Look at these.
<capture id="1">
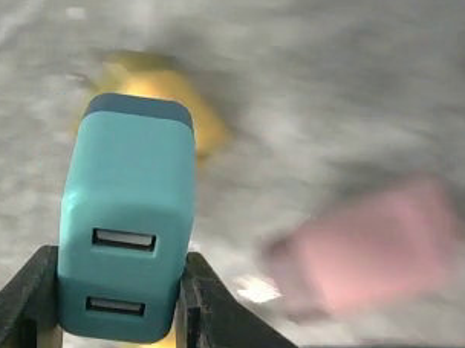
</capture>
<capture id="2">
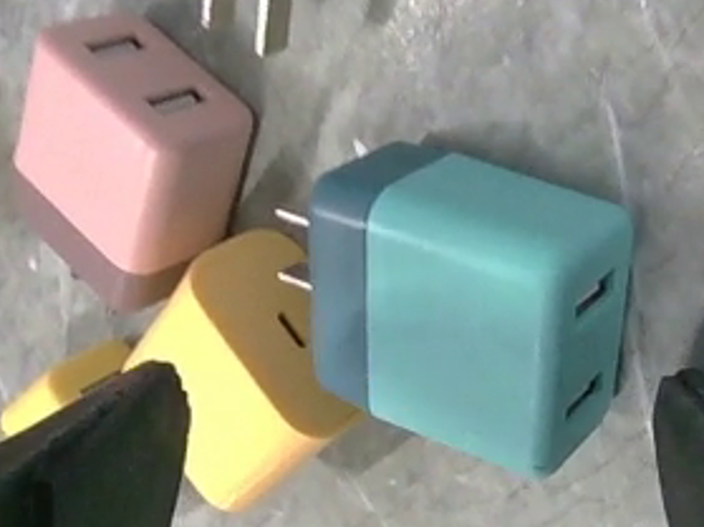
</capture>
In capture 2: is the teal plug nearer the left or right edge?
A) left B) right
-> B
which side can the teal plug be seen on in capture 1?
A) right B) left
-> B
